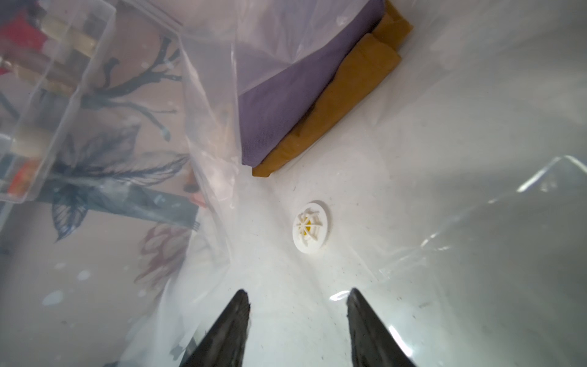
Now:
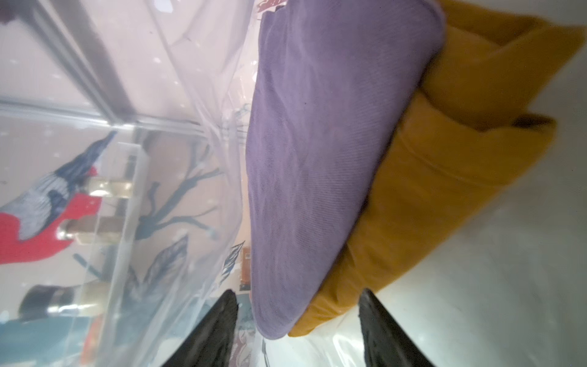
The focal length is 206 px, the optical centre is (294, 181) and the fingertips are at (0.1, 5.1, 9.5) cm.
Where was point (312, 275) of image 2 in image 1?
[292, 117]
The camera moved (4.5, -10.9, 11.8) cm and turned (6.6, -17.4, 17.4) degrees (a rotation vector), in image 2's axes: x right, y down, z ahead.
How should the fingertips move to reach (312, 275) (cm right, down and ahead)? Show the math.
Same point in image 1: (292, 117)
Lens distortion: small, but non-square pixels can throw off triangulation
Depth: about 13.9 cm
Right of the camera: about 1.2 cm
Down from the camera: about 5.9 cm
From the fingertips = (right, down, depth) - fingertips = (1.2, 5.9, 13.9) - (0.1, 5.1, 9.5) = (1.1, 0.8, 4.4) cm
If I closed now, would that point be between the fingertips? no
